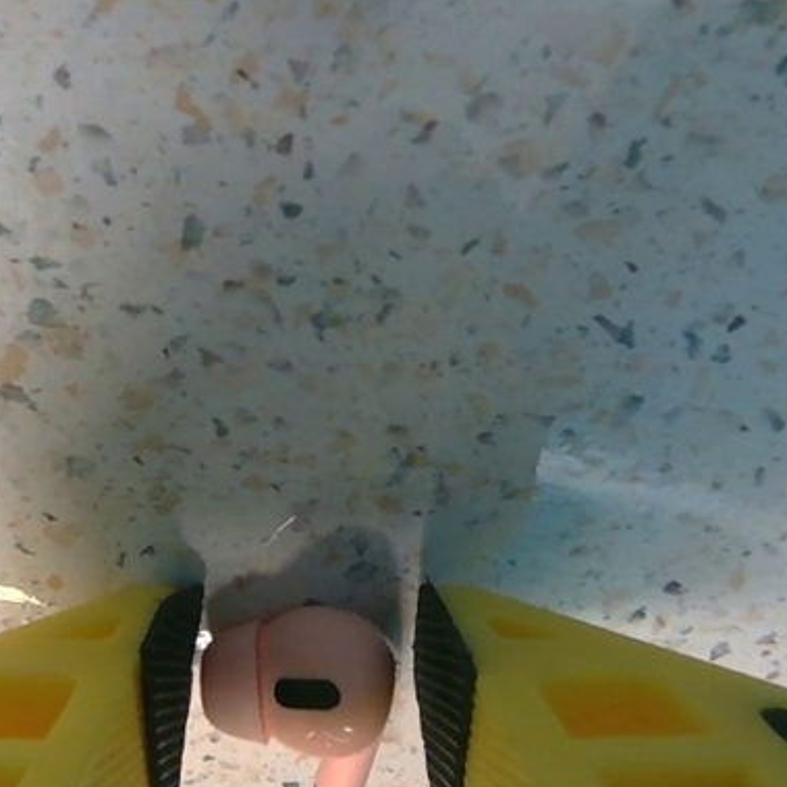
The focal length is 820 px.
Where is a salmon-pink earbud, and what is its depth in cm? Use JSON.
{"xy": [297, 677], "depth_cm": 8.3}
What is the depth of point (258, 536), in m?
0.088
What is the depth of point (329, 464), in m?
0.084
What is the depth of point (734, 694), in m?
0.063
